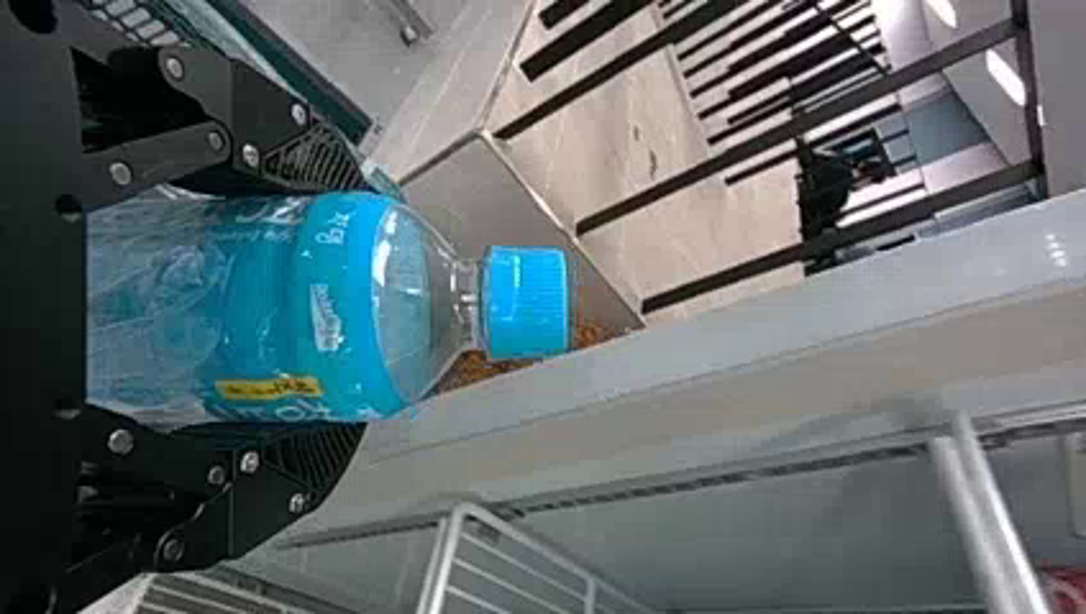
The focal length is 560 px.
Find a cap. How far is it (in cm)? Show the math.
Pixel: (526, 277)
Edges: (526, 249), (526, 356)
Span in pixels = 356 − 249 = 107 px
Real span ≈ 3.2 cm
Distance from the camera = focal length × real span ÷ span in pixels = 560 × 3.2 ÷ 107 = 16.7 cm
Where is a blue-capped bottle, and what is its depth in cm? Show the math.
Pixel: (288, 310)
Edges: (325, 196), (331, 419)
Span in pixels = √((331 − 325)² + (419 − 196)²) = 223 px
Real span ≈ 5.9 cm
Distance from the camera = focal length × real span ÷ span in pixels = 560 × 5.9 ÷ 223 = 14.8 cm
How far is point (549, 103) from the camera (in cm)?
108.1
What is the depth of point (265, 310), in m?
0.137
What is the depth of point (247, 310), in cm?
13.7
